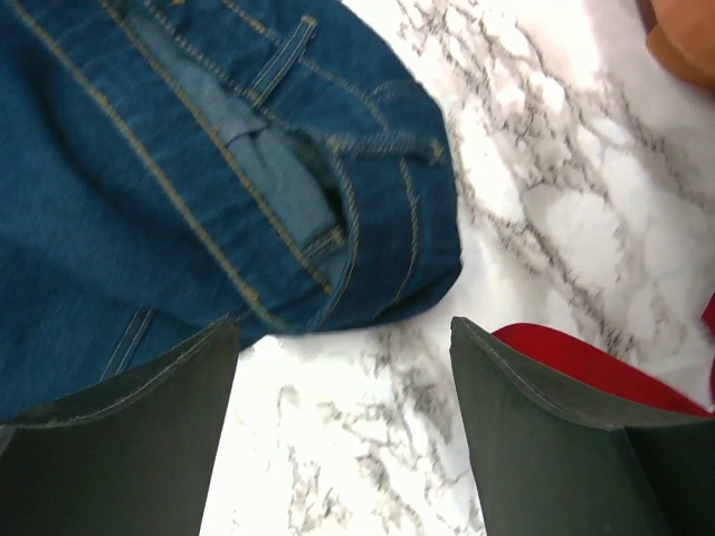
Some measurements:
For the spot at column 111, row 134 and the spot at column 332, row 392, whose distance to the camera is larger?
The spot at column 332, row 392 is further away.
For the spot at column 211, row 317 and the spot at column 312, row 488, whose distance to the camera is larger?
The spot at column 312, row 488 is further away.
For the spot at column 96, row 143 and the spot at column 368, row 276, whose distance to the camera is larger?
The spot at column 96, row 143 is further away.
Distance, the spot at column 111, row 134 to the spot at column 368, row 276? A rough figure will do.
Close to 15 cm.
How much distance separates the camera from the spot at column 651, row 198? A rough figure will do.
Close to 27 cm.
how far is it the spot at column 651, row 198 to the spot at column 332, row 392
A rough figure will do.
24 cm
